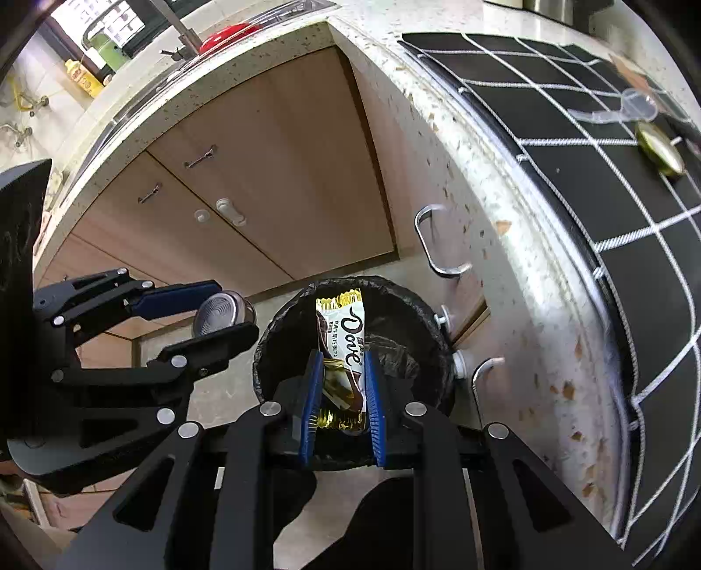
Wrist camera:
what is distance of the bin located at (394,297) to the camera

32.4 centimeters

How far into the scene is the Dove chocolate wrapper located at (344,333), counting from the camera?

12.9 centimeters

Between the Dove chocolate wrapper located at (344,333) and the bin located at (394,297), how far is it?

20.5 centimeters

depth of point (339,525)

66.2 centimeters

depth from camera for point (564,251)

6.2 centimeters

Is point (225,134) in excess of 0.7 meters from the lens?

no

